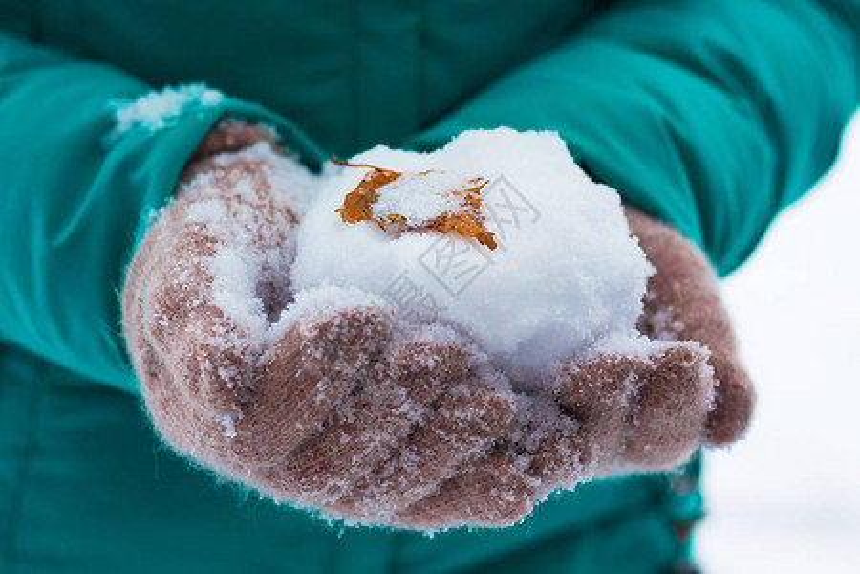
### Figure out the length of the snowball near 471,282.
That's around 10.7 cm.

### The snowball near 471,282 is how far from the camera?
34.5 cm, roughly.

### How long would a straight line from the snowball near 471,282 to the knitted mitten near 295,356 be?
They're about 6.2 cm apart.

